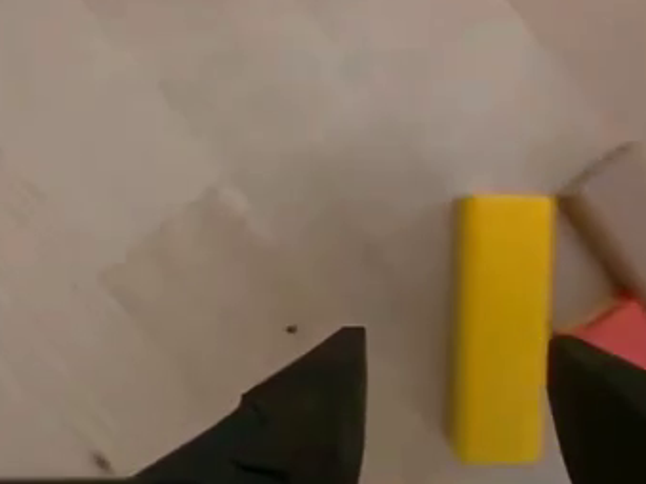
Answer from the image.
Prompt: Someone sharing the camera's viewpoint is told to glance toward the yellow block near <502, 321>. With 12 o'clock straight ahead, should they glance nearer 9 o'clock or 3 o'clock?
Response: 3 o'clock

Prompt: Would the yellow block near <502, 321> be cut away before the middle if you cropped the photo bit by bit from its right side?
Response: yes

